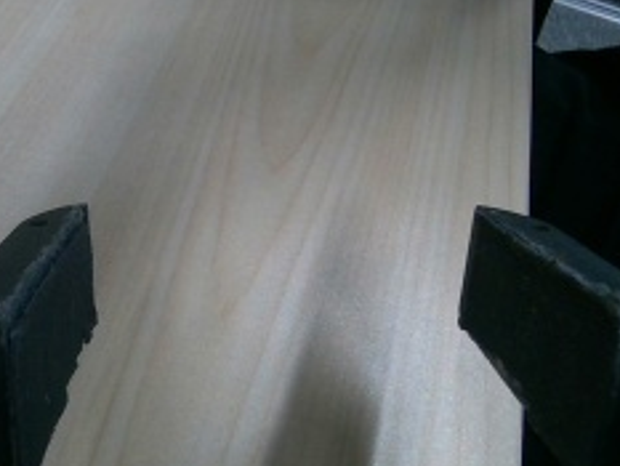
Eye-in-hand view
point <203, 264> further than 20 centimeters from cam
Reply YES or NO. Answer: NO
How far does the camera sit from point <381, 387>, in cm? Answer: Depth: 13.2 centimeters.
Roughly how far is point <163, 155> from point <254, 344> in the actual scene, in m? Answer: Straight line: 0.053 meters.
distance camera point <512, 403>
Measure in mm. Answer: 139 millimeters from the camera.
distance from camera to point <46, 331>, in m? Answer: Approximately 0.072 meters.
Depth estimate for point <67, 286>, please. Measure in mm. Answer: About 80 millimeters from the camera.
